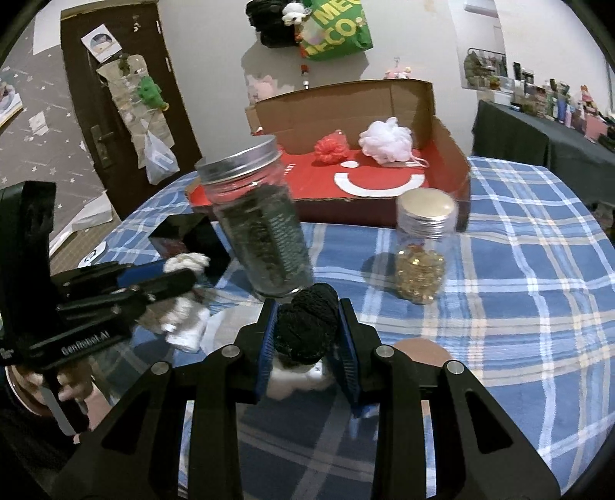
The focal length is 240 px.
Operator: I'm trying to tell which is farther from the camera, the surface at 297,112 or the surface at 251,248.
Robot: surface at 297,112
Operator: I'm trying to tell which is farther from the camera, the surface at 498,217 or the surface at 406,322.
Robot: surface at 498,217
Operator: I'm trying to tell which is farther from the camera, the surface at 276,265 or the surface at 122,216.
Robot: surface at 122,216
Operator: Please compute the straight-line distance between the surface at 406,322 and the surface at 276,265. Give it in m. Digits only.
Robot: 0.104
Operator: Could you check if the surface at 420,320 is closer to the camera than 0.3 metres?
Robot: Yes.
